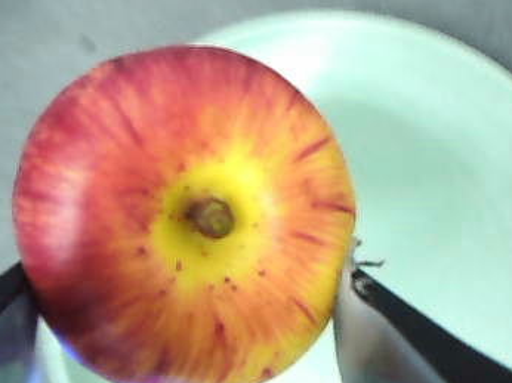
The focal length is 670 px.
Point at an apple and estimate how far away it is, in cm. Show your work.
Location: (185, 198)
Edge pixels: (14, 218), (354, 218)
Size in the image = 354 − 14 = 340 px
Actual size ≈ 6.0 cm
Distance = focal length × actual size / size in the image = 670 × 6.0 / 340 = 11.8 cm
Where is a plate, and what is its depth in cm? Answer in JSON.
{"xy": [484, 213], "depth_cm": 25.2}
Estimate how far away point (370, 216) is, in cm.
25.9
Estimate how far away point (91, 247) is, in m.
0.109
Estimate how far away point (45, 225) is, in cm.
11.2
